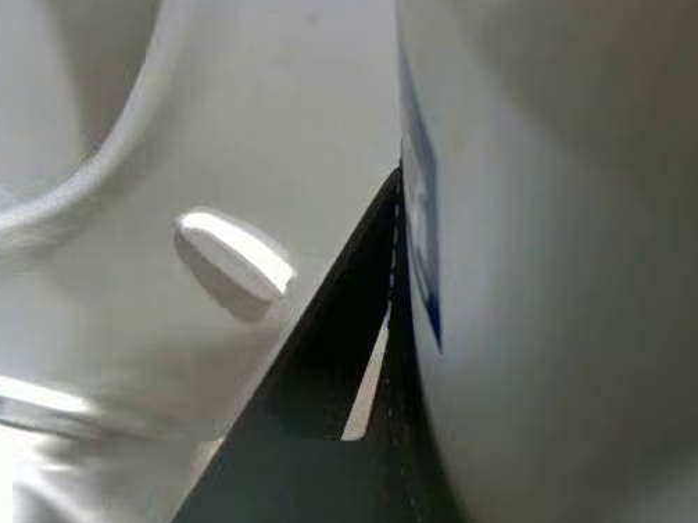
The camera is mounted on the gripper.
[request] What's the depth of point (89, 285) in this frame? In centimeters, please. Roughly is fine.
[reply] Roughly 31 centimetres
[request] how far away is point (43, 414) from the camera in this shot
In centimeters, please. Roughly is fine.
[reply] Roughly 40 centimetres
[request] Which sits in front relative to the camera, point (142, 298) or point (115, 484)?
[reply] Point (142, 298)
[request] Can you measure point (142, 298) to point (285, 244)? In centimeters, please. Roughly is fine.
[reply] Roughly 6 centimetres
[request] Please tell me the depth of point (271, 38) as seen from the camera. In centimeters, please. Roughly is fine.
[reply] Roughly 22 centimetres
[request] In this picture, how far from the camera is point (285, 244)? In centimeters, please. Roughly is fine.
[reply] Roughly 28 centimetres
